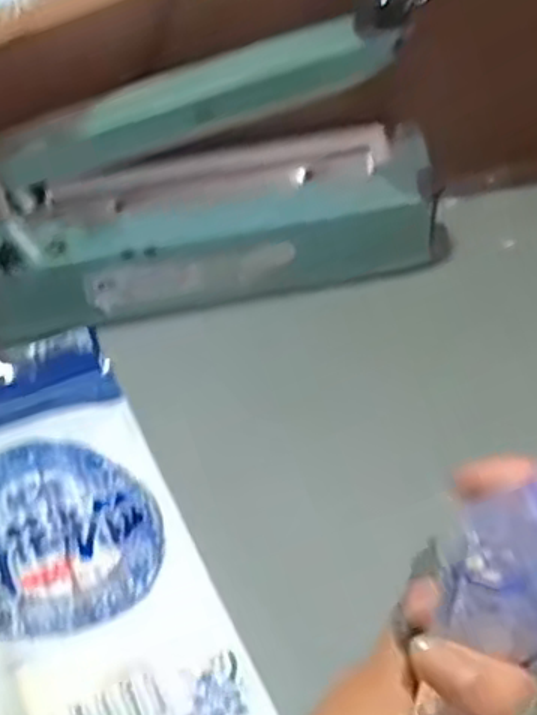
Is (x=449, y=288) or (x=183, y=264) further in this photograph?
(x=449, y=288)

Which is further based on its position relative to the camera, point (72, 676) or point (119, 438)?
point (119, 438)

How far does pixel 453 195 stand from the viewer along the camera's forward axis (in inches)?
27.67

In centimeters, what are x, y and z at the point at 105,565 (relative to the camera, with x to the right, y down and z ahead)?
(-8.7, 11.1, 45.4)

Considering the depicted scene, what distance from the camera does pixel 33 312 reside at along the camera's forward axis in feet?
1.824

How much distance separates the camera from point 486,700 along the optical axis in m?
0.244

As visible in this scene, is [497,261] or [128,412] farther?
[497,261]

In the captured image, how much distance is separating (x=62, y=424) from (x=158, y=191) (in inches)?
6.13

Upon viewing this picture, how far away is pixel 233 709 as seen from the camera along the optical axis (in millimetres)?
413

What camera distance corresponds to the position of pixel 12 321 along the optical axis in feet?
1.810

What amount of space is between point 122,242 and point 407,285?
0.674ft

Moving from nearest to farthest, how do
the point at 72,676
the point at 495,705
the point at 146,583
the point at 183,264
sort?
1. the point at 495,705
2. the point at 72,676
3. the point at 146,583
4. the point at 183,264

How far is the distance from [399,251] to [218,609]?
0.279m

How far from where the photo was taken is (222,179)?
56.1cm

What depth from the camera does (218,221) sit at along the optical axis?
0.568m

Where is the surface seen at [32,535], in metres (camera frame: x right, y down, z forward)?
(-0.128, 0.096, 0.455)

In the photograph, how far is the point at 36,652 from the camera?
415mm

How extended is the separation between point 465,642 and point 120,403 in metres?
0.329

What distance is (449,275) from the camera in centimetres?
64.3

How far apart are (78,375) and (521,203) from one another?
327mm

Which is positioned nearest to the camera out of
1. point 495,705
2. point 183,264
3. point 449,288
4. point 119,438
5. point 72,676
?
point 495,705

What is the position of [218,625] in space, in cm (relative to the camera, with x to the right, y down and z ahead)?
(-2.6, 14.0, 44.3)

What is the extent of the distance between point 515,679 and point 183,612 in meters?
0.234
